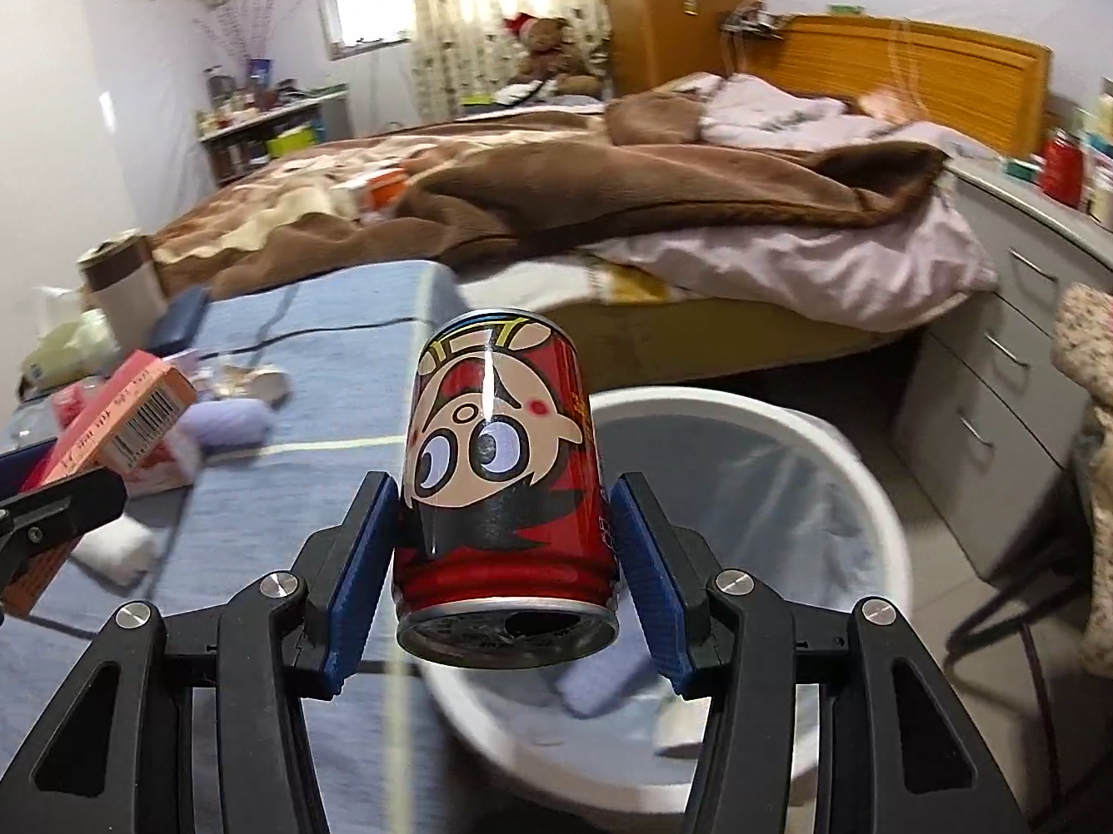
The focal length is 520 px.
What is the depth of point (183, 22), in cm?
184.2
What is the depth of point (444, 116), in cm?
248.1
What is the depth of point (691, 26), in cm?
159.8
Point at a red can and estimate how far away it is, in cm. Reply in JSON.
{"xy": [503, 481], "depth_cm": 10.0}
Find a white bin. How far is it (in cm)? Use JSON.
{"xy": [870, 488], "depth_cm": 20.7}
